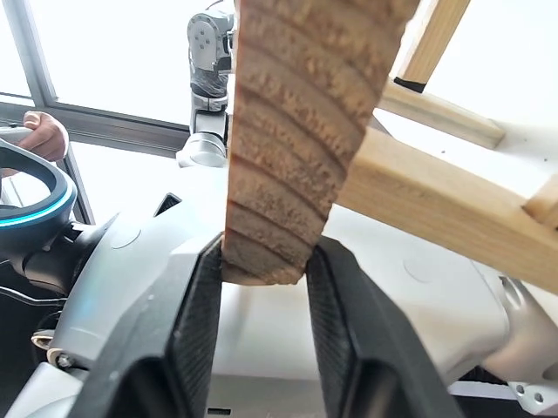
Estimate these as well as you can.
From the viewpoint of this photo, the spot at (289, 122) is 6.6 cm away.
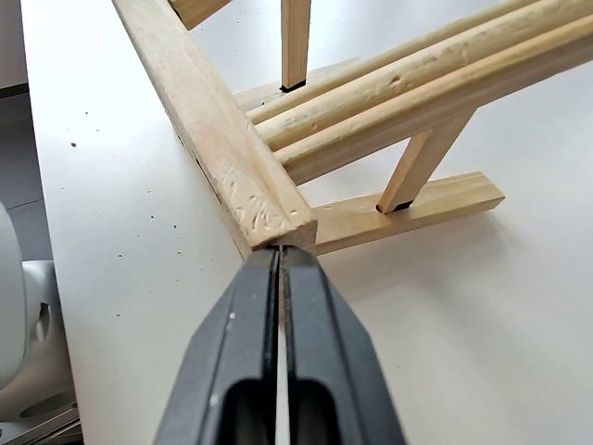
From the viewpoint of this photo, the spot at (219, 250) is 22.5 cm away.
